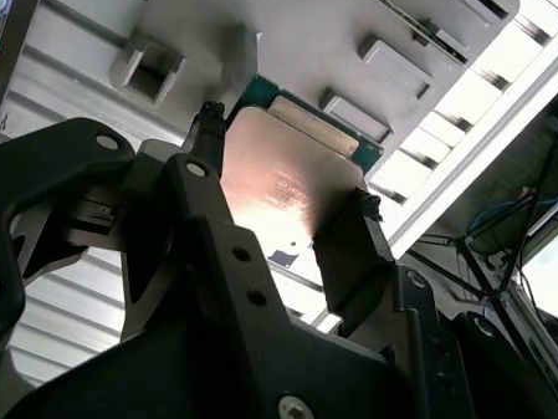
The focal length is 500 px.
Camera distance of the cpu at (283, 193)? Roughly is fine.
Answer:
15 centimetres, roughly.
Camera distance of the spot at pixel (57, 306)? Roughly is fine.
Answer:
48 centimetres, roughly.
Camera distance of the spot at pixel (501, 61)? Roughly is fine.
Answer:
37 centimetres, roughly.
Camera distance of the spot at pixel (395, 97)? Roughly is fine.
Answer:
38 centimetres, roughly.
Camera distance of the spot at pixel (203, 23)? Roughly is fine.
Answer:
34 centimetres, roughly.
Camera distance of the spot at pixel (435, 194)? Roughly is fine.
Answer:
44 centimetres, roughly.
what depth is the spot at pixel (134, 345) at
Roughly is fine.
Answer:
The camera is 7 centimetres from the spot at pixel (134, 345).
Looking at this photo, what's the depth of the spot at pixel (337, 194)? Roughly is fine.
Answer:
The depth is 15 centimetres.
